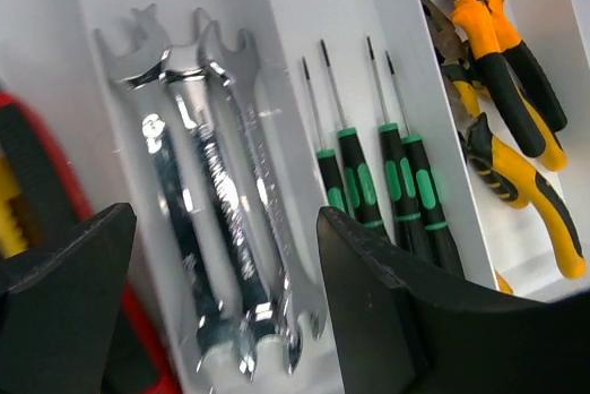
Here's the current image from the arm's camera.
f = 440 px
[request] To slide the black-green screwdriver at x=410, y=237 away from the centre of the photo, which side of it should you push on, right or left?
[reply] left
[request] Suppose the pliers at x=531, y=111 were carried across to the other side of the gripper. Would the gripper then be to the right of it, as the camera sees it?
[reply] yes
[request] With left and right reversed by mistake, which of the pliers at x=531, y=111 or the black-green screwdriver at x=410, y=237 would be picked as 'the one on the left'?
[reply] the pliers
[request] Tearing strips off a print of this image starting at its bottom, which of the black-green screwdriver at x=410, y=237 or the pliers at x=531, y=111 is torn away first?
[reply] the black-green screwdriver
